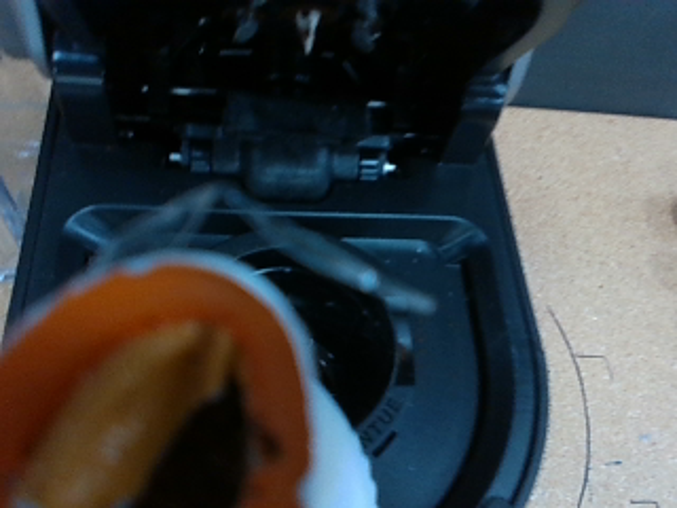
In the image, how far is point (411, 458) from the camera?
145 millimetres

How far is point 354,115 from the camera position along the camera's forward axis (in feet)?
0.463

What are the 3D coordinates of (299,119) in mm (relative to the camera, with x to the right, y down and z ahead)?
(-11, -29, 139)

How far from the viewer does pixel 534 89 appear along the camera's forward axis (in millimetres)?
548

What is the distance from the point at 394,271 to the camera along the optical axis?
0.552 ft

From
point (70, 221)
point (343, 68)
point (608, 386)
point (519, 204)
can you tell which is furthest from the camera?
point (519, 204)

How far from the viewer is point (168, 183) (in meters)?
0.159

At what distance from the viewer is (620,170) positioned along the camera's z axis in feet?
1.798

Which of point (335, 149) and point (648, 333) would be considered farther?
point (648, 333)

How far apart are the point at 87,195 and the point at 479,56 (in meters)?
0.095

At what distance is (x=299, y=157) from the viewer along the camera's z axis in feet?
0.528

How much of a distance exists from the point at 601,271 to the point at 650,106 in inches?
6.93

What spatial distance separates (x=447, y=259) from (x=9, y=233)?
0.160m

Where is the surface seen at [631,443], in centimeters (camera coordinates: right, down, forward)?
(18.7, 12.6, 43.2)

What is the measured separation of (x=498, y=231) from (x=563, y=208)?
37.6cm

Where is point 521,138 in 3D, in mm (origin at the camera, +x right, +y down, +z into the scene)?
(145, -97, 547)

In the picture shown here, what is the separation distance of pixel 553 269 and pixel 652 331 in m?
0.082

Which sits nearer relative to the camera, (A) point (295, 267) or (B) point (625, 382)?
(A) point (295, 267)

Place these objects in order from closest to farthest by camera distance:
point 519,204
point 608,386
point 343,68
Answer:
point 343,68 → point 608,386 → point 519,204

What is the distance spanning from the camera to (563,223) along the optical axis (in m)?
0.512

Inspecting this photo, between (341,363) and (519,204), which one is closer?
(341,363)

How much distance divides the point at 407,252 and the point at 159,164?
67 mm

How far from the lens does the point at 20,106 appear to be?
1.569ft
